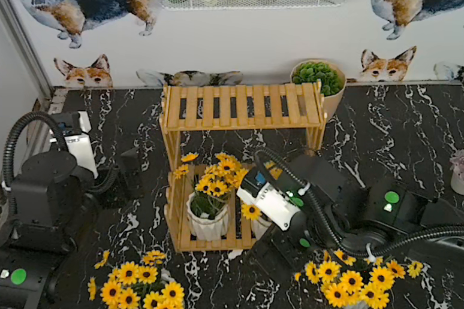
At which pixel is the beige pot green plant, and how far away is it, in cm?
(332, 78), 111.3 cm
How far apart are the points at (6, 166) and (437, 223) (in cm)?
45.6
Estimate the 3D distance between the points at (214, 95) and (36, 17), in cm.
55.9
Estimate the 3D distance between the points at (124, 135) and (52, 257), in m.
0.69
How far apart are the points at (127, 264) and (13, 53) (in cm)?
66.9
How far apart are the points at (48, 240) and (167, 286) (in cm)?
28.6
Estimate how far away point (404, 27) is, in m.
1.14
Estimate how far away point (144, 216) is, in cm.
98.9
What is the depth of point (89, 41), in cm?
115.2
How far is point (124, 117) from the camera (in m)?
1.19
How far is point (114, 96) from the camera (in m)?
1.23
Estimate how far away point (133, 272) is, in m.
0.75
